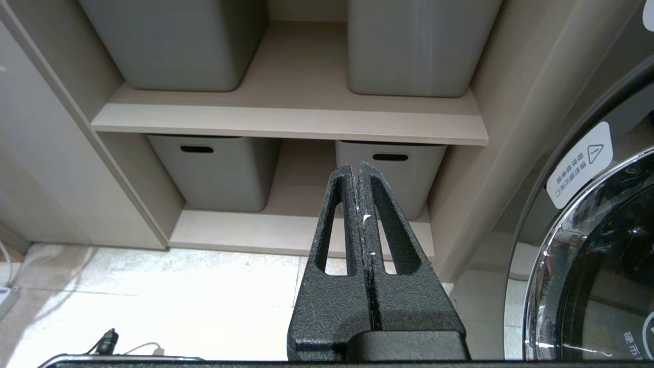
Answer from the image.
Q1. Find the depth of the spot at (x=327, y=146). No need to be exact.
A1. 114 cm

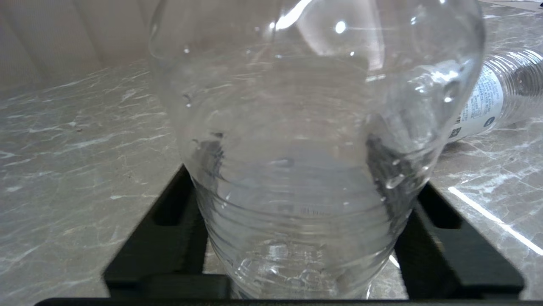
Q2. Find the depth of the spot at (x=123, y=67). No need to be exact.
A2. 38 cm

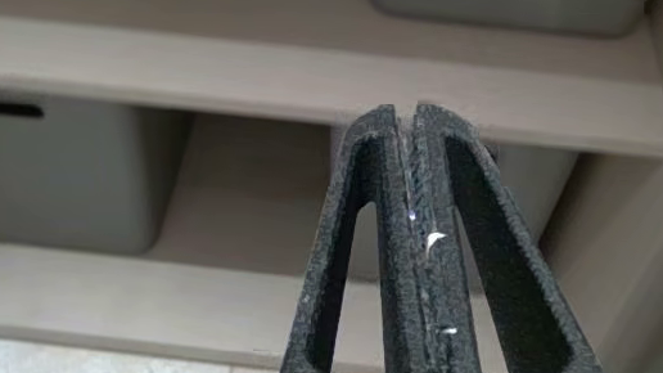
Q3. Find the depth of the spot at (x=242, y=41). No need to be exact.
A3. 67 cm

